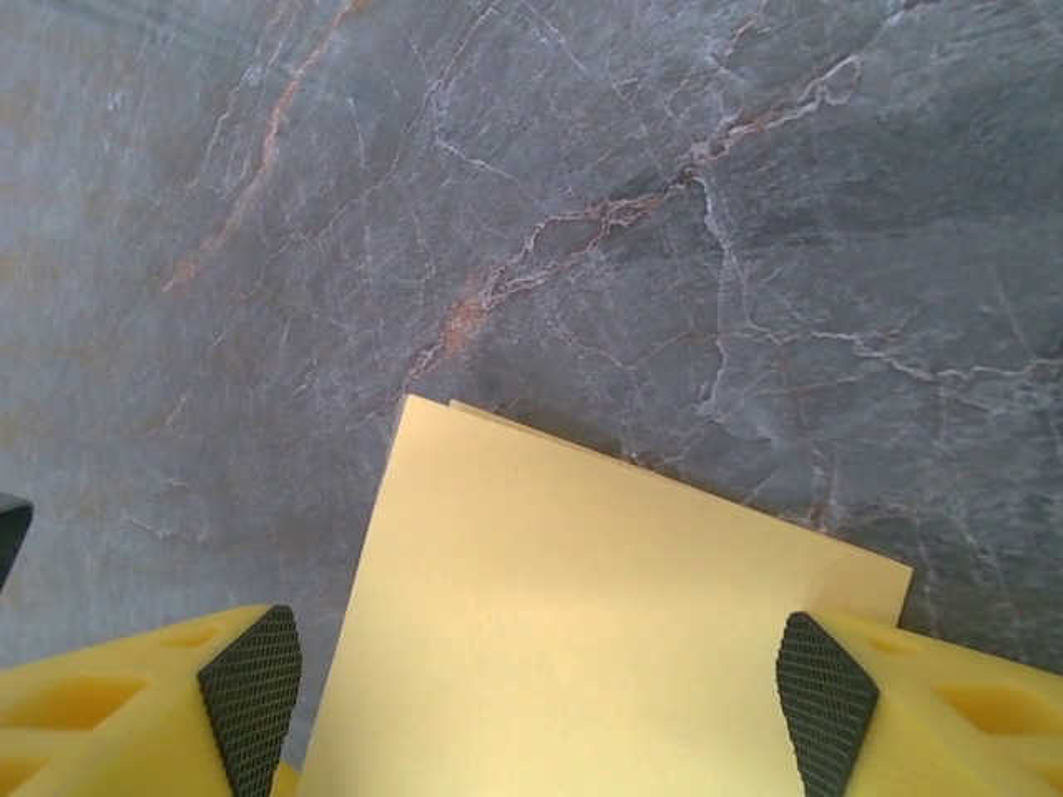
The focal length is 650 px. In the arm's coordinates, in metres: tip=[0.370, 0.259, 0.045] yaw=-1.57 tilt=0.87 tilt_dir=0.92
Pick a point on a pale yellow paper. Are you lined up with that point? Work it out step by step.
Pale yellow paper: at (567, 615)
Going straight down, the gripper lands at: (632, 602)
Gap right in the image ≈ -0.013 m
Gap up in the image ≈ -0.004 m
Image right, in the arm's axes = (cos(yaw), sin(yaw)) = (cos(-1.57), sin(-1.57)) = (0.001, -1.000)
Image up, in the arm's axes = (-sin(yaw), cos(yaw)) = (1.000, 0.001)
Move = gap right * image right + gap up * image up = -0.013 * (0.001, -1.000) + (-0.004) * (1.000, 0.001) = (-0.004, 0.013) m
Goal = tip + move = (0.370, 0.259) + (-0.004, 0.013) = (0.366, 0.272) m
Distance to move = sqrt((-0.004)^2 + 0.013^2) = 0.014 m
Lined up (within 0.02 m)? 0.014 < 0.02, so yes
